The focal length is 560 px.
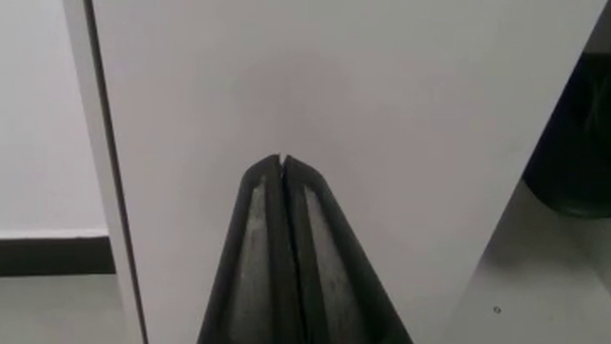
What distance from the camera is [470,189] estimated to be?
332 millimetres

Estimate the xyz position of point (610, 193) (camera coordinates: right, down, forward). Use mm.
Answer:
(202, 15, 400)

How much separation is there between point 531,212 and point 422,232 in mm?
376

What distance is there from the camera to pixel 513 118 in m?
0.30

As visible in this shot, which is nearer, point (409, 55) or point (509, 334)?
point (409, 55)

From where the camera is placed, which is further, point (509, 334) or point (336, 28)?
point (509, 334)

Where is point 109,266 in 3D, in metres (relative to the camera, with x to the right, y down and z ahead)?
(-0.251, 0.121, 0.685)

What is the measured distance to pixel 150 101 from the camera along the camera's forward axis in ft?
0.82

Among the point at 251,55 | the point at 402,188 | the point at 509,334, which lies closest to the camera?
the point at 251,55

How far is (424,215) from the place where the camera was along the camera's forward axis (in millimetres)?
340

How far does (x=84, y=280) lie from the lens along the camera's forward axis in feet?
2.25

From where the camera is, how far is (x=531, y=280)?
605 mm

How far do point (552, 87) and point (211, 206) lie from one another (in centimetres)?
18.1

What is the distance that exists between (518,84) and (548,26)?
3.0 centimetres

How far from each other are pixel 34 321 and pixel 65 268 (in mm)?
74

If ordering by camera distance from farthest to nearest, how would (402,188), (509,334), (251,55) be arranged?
1. (509,334)
2. (402,188)
3. (251,55)

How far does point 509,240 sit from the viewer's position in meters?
0.64

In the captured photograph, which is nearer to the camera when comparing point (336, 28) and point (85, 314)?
point (336, 28)

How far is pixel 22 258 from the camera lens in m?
0.65

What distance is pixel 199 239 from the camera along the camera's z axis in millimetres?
314

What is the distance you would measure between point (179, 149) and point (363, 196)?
0.355 feet

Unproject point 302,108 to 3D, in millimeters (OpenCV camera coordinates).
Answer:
(-3, -30, 269)

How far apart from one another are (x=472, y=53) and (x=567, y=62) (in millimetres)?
49
